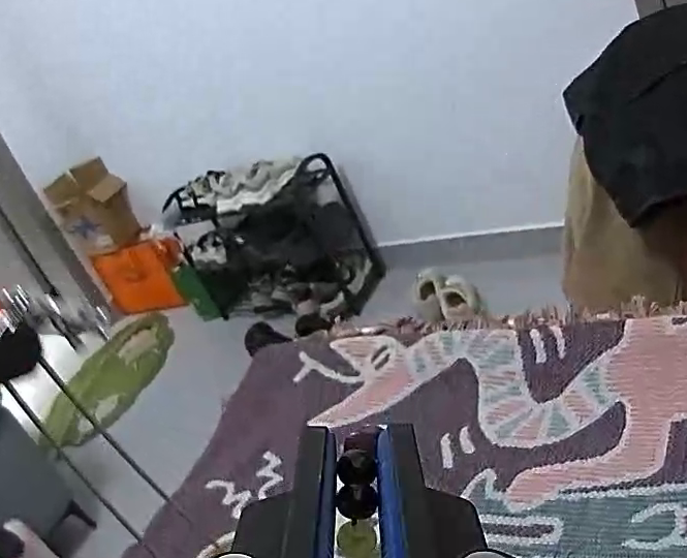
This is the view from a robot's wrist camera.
Measured in 3D, the distance from the point at [419, 43] to the point at [520, 428] is 1.45 m.
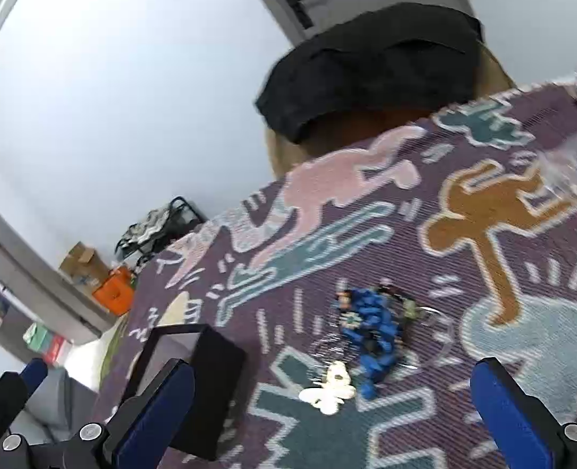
Measured in 3D, the distance from the point at [107, 227] to the point at [51, 240] is 0.70 m.
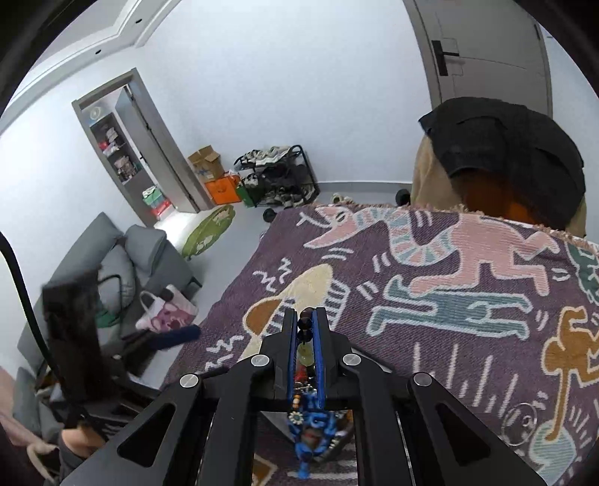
Measured in 3D, the distance from the point at [350, 155] to the point at [288, 300] is 1.58 m.
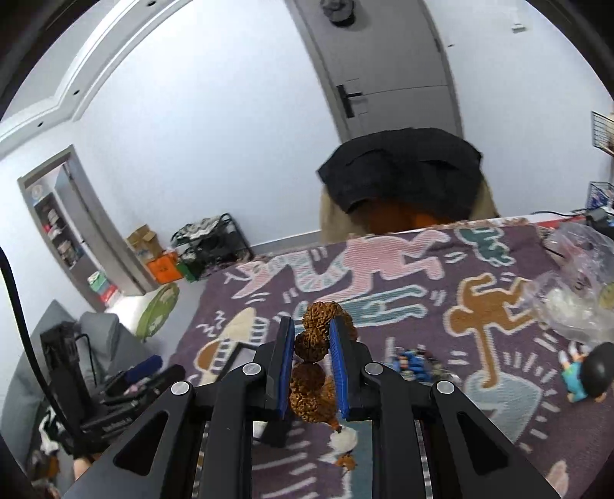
Measured in 3D, the distance from the point at [172, 344] to the point at [286, 114] is 1.91 m.
